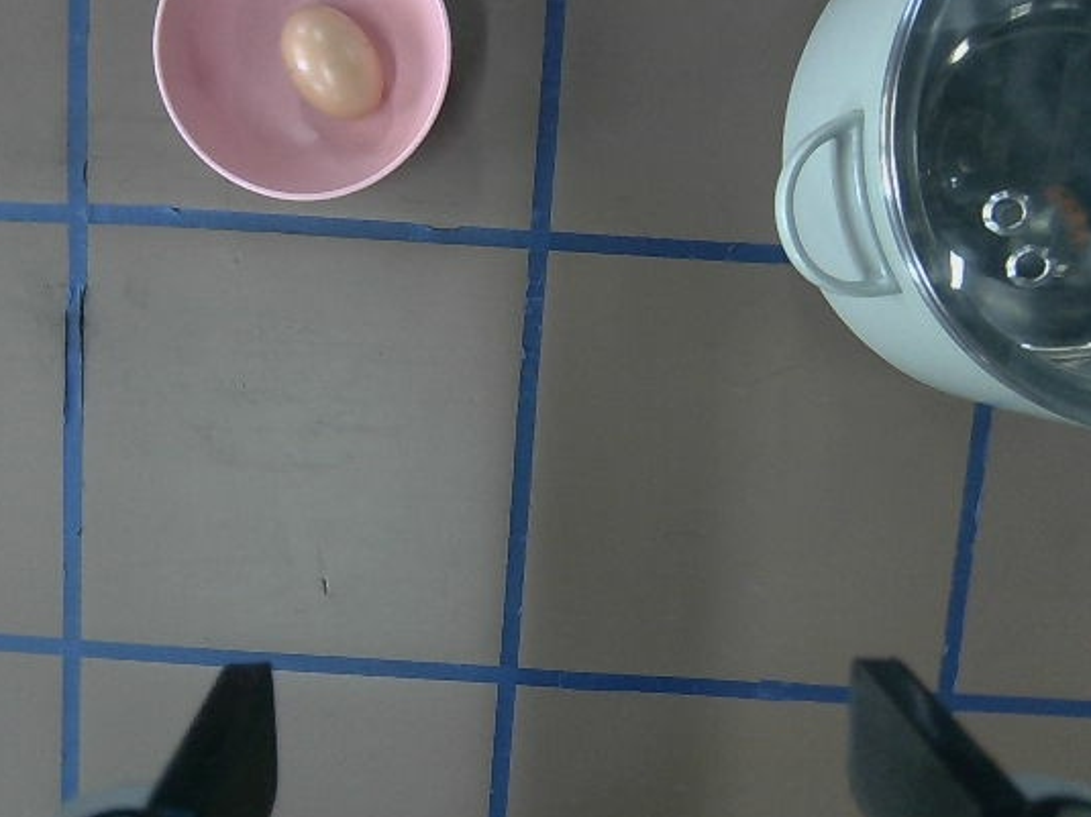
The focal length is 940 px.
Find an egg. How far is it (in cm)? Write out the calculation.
Pixel: (331, 58)
Edges: (294, 12), (370, 113)
Apparent size = sqrt((370 - 294)^2 + (113 - 12)^2) = 126 px
True size: about 5.9 cm
Depth = focal length * true size / apparent size = 940 * 5.9 / 126 = 44.0 cm
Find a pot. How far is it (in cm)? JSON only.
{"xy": [865, 121], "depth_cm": 35.8}
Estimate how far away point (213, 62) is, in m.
0.456
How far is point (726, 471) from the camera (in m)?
0.502
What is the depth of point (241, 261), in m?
0.494
